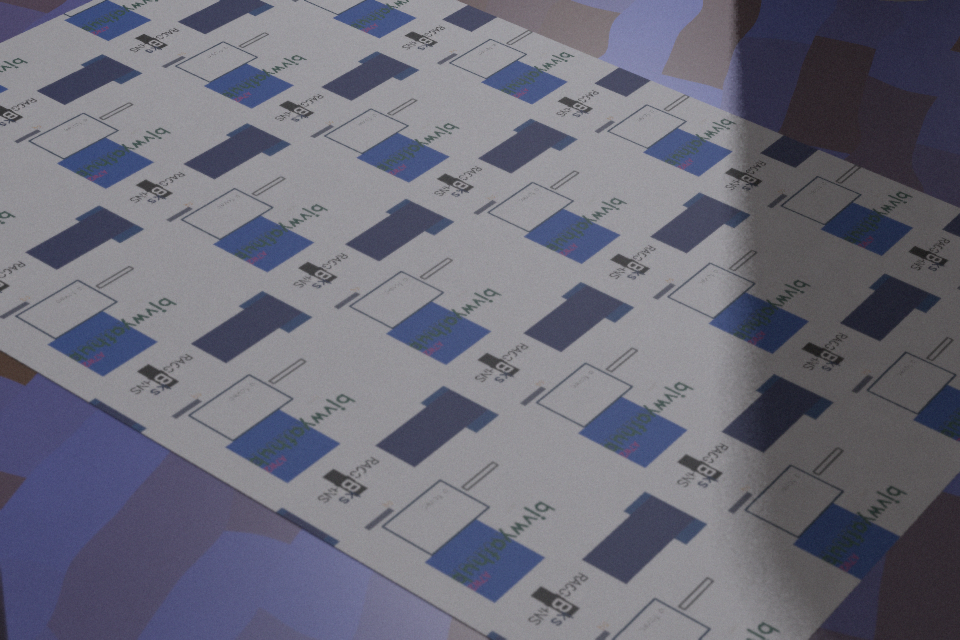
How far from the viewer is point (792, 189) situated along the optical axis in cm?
54.2

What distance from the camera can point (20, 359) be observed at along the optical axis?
462 millimetres

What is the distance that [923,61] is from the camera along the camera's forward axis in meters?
0.61

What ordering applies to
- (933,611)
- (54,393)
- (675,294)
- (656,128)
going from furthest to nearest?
(656,128), (675,294), (54,393), (933,611)

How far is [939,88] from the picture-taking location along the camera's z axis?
59.3cm

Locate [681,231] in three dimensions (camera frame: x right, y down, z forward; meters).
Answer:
(0.052, -0.023, 0.523)

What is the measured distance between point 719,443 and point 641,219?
91mm

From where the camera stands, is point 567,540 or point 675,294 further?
point 675,294

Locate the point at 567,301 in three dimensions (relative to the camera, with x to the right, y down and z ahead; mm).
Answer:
(21, -5, 494)

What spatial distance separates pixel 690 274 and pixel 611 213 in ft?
0.10

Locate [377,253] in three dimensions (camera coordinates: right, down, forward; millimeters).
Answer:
(-26, -17, 506)

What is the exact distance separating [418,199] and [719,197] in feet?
0.26

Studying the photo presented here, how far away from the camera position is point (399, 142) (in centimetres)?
54.9

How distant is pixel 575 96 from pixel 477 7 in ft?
0.19

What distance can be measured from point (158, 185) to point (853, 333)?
0.18 m

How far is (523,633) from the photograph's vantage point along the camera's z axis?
15.83 inches

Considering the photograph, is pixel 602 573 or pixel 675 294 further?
pixel 675 294

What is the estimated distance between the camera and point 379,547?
0.42 meters

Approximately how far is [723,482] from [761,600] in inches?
1.44

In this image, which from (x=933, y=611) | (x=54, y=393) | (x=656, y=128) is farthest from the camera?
(x=656, y=128)

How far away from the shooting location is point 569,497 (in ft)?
1.43

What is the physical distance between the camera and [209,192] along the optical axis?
523mm

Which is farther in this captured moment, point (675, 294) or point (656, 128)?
point (656, 128)
